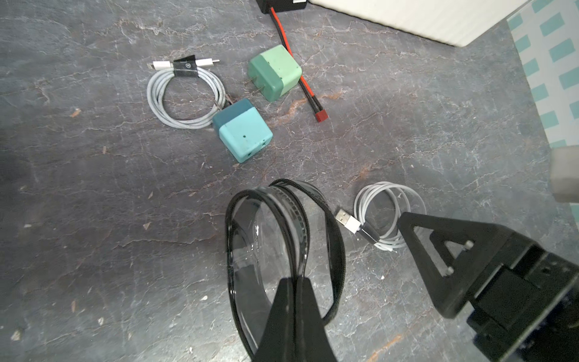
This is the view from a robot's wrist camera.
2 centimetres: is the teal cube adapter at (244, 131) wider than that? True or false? true
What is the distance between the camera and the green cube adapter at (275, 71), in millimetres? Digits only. 214
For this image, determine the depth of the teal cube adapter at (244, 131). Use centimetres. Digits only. 19.0
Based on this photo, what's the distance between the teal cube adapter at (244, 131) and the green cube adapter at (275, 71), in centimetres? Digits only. 7.3
